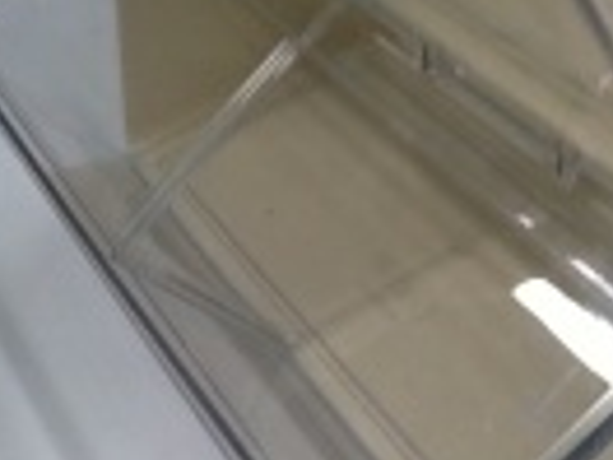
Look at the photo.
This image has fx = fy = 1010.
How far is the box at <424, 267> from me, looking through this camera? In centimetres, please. 34.7
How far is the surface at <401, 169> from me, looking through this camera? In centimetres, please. 38.3
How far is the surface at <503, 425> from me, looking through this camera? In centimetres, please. 29.7
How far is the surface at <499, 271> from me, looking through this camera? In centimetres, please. 34.0
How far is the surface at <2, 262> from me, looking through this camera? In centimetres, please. 38.7
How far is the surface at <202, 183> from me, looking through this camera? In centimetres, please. 39.8
